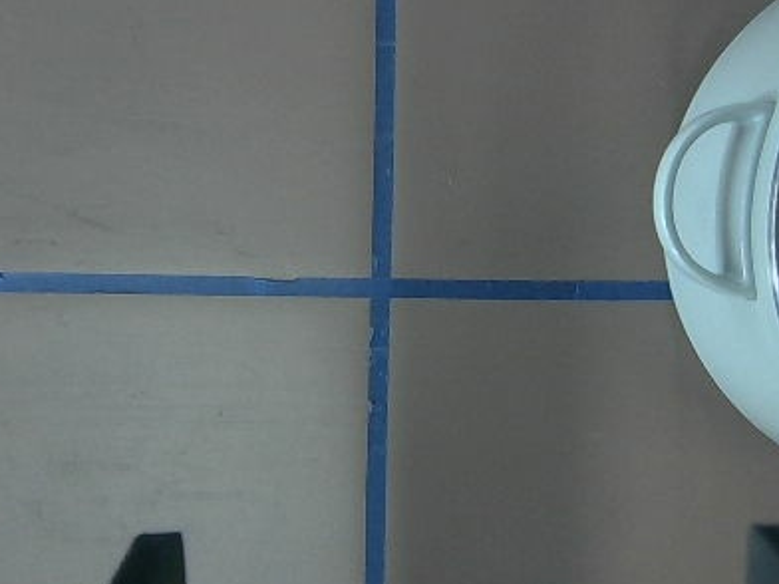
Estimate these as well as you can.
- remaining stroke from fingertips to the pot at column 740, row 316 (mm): 195
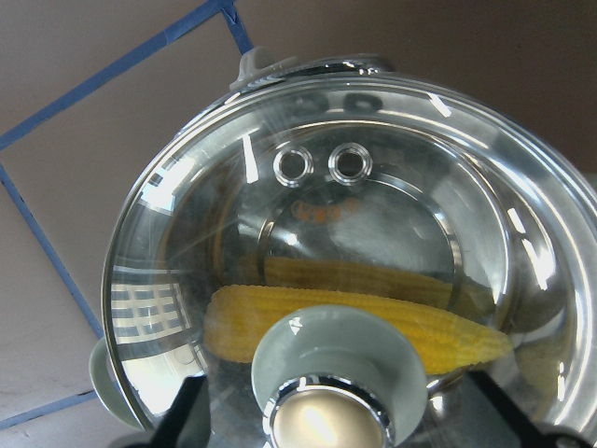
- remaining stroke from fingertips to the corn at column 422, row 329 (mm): 79
